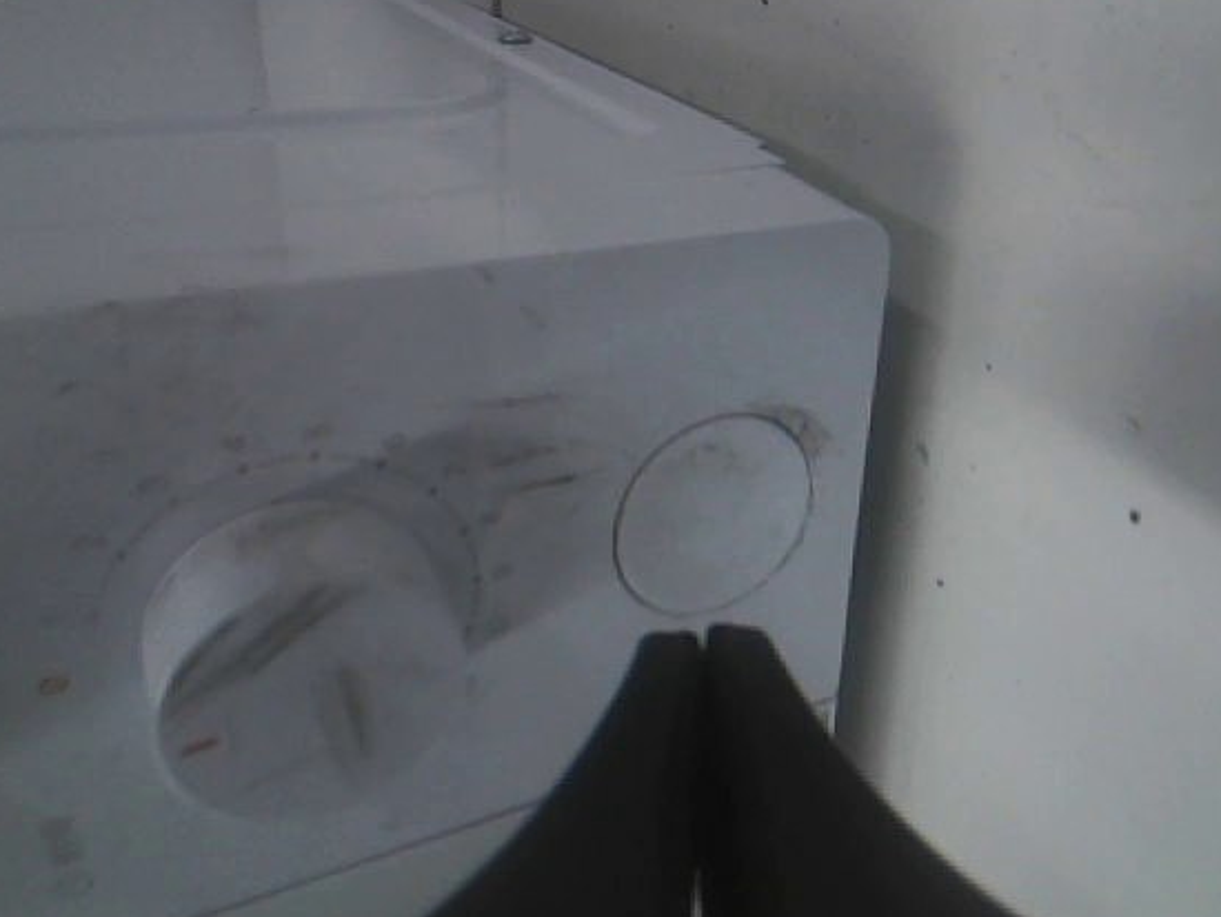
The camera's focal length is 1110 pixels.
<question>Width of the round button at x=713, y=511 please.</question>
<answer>3.5 centimeters</answer>
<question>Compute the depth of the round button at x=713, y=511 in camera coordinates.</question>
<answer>17.3 centimeters</answer>
